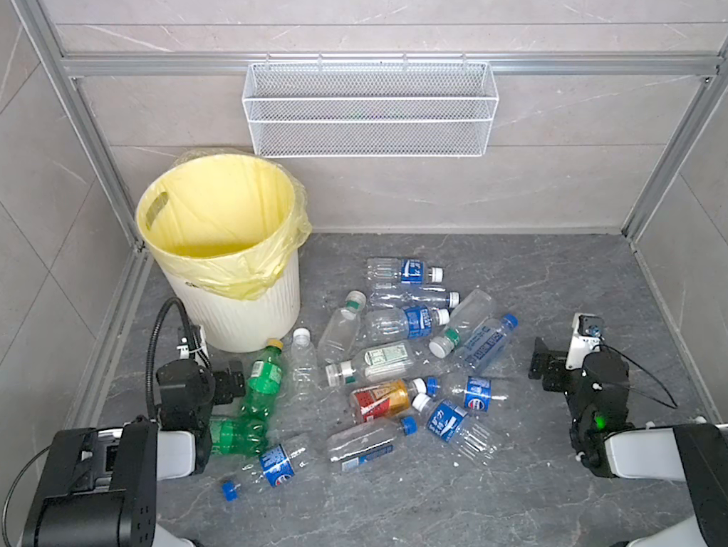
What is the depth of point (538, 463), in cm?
89.0
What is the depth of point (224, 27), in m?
0.894
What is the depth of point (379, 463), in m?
0.882
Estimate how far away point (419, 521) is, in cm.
82.8
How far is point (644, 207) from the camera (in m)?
1.202
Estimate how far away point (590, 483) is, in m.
0.866
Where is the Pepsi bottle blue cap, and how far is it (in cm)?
(276, 465), 82.7 cm
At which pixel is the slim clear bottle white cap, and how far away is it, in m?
(306, 387), 0.973 m
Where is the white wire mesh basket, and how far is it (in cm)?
(410, 122), 95.2 cm
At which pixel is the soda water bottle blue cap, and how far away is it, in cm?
(490, 337), 98.2 cm
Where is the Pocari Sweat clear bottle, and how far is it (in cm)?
(392, 323), 105.4 cm
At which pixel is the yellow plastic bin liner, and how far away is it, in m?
(231, 223), 1.033 m
